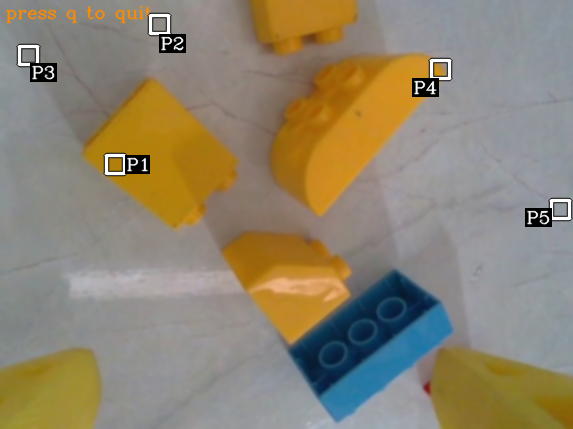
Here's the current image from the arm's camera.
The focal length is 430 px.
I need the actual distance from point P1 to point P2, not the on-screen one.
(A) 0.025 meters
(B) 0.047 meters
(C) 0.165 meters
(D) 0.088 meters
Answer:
(B)
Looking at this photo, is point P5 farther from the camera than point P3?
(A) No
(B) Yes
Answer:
(B)
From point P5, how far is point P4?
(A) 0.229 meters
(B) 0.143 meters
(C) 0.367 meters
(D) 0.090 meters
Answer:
(B)
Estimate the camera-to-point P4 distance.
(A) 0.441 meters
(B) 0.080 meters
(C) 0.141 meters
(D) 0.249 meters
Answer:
(C)
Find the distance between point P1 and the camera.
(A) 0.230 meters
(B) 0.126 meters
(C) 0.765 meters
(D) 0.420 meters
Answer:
(B)
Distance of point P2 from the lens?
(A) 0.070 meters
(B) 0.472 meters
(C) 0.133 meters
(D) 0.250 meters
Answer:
(C)
